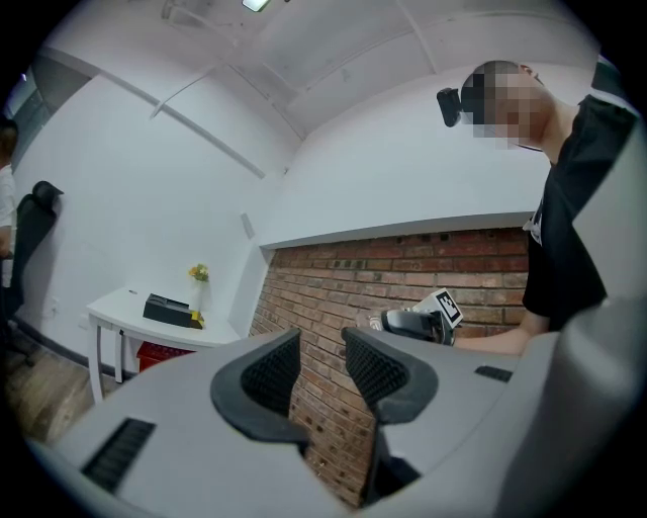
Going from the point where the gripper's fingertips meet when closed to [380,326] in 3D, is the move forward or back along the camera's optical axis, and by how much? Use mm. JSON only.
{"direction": "forward", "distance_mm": 52}

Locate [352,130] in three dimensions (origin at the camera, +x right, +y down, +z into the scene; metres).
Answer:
(0.239, -1.066, 1.029)

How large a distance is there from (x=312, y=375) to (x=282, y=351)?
29.15 inches

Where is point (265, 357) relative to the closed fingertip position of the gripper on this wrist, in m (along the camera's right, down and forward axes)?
(-0.040, 0.002, -0.036)

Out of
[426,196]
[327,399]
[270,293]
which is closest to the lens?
[426,196]

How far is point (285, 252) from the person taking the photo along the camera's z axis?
3.866 feet

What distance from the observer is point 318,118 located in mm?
1457

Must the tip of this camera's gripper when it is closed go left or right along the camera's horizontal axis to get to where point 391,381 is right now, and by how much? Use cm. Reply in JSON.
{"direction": "right", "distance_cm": 2.9}

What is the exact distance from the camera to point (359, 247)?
747 mm

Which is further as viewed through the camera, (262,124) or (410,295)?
(262,124)

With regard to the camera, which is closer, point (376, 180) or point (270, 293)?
point (376, 180)

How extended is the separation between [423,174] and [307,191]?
743mm

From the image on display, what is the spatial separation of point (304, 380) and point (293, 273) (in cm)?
63.9

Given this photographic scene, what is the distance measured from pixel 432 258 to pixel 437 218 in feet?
0.529

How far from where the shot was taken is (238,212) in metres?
1.210

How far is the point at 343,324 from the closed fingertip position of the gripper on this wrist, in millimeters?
593

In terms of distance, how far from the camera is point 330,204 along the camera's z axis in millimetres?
805

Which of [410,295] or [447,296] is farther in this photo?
[410,295]

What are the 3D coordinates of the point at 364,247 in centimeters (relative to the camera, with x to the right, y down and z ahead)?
(20.0, -5.6, 72.8)

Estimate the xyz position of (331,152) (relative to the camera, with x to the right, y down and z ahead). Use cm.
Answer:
(6.1, -84.8, 106.8)

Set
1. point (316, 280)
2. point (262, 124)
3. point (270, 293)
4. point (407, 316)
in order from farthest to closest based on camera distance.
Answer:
point (262, 124)
point (270, 293)
point (316, 280)
point (407, 316)

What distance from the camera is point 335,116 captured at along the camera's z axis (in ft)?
4.640

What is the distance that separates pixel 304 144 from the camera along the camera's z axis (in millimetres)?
1600

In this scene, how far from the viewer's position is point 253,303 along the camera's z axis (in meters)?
1.163

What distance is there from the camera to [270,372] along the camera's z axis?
76 mm

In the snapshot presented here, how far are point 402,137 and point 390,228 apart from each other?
593mm

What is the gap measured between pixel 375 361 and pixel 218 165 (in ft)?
5.307
